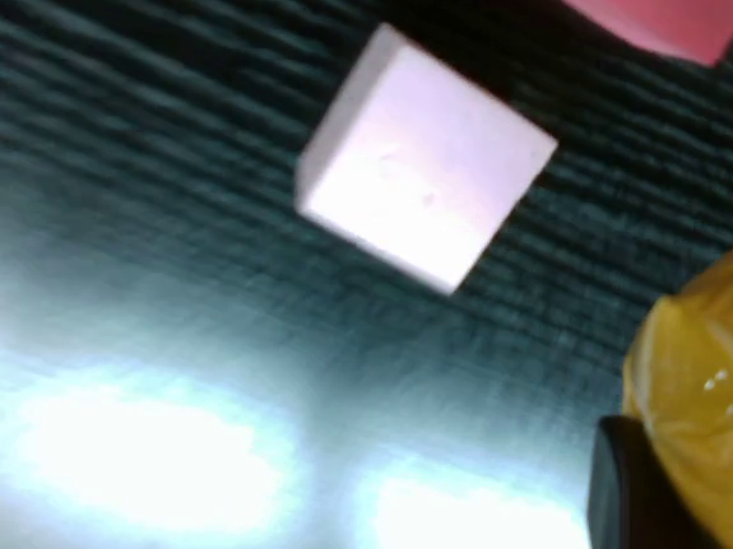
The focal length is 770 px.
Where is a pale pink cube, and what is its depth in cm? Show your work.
Pixel: (417, 163)
Opposite edges: (359, 246), (470, 83)
Apparent size = √((470 - 359)² + (246 - 83)²) = 197 px
Actual size ≈ 4.1 cm
Distance from the camera = focal length × actual size / apparent size = 770 × 4.1 / 197 = 16.0 cm
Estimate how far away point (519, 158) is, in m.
0.159
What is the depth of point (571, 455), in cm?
23.6
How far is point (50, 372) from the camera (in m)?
0.206
